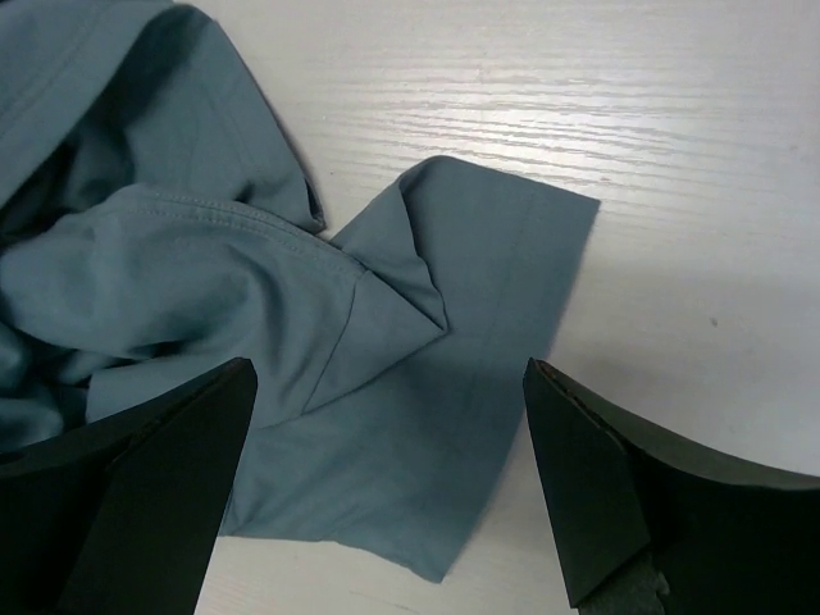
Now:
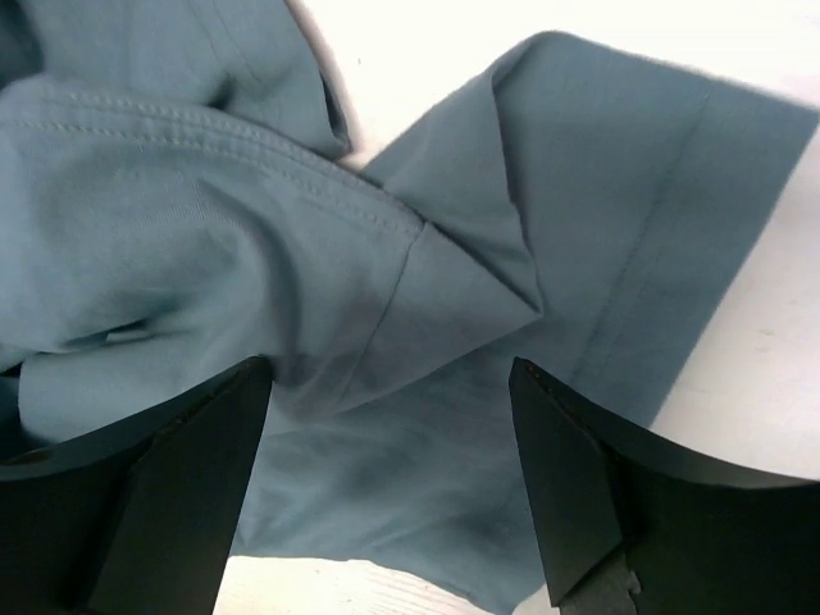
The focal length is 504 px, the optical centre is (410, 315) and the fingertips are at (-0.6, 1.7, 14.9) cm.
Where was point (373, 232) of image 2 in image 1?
[334, 276]
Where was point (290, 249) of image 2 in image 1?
[281, 287]
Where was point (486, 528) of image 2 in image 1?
[422, 504]
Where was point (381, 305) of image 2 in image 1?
[340, 325]
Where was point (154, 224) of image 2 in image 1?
[196, 271]
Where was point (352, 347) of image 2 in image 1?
[320, 356]
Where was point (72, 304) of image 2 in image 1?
[140, 320]
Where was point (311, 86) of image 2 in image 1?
[300, 188]
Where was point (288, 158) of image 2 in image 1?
[282, 230]
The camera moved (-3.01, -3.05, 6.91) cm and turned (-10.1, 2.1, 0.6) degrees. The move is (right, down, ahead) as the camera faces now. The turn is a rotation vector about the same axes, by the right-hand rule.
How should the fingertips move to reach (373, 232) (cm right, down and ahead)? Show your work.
In image 1: (334, 276)
Lens distortion: small
With the camera's turn undone = (334, 276) rotated by (10.1, -2.1, -0.6) degrees = (311, 185)
Disparity in x = 311 - 373 = -62 px
Pixels from centre = 311 - 410 = -99 px
Depth = (focal length × move right - pixels from centre × move ahead) / disparity = (504 × (-3.01) - (-99) × 6.91) / (-62) = (-1517.04 - (-684.09)) / (-62) = -832.95 / (-62) = 13.4 cm
Right of the camera = (x - centre x) × depth / focal length = (373 - 410) × 13.4 / 504 = -1.0 cm
Down from the camera = (y - centre y) × depth / focal length = (232 - 315) × 13.4 / 504 = -2.2 cm
From the fingertips = (right, down, depth) - fingertips = (-1.0, -2.2, 13.4) - (-0.6, 1.7, 14.9) = (-0.4, -3.9, -1.5) cm
If I closed now, would that point be between the fingertips? no
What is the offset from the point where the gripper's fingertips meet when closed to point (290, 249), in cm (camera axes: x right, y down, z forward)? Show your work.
In image 1: (281, 287)
Lens distortion: small
With the camera's turn undone = (281, 287) rotated by (10.1, -2.1, -0.6) degrees = (257, 197)
Disparity in y = 197 - 249 = -52 px
Pixels from centre = 197 - 315 = -118 px
Depth = (focal length × move down - pixels from centre × move ahead) / disparity = (504 × (-3.05) - (-118) × 6.91) / (-52) = (-1537.2 - (-815.38)) / (-52) = -721.82 / (-52) = 13.9 cm
Right of the camera = (x - centre x) × depth / focal length = (290 - 410) × 13.9 / 504 = -3.3 cm
Down from the camera = (y - centre y) × depth / focal length = (249 - 315) × 13.9 / 504 = -1.8 cm
From the fingertips = (right, down, depth) - fingertips = (-3.3, -1.8, 13.9) - (-0.6, 1.7, 14.9) = (-2.7, -3.5, -1.0) cm
If I closed now, would that point be between the fingertips? no
